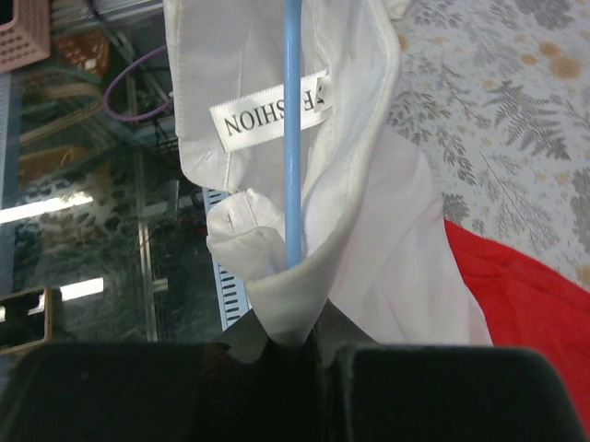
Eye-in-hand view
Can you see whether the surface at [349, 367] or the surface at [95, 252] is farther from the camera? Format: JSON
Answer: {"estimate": "surface at [95, 252]"}
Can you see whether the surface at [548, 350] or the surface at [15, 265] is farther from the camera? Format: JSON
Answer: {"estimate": "surface at [15, 265]"}
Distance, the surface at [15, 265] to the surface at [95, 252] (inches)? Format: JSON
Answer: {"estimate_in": 5.2}
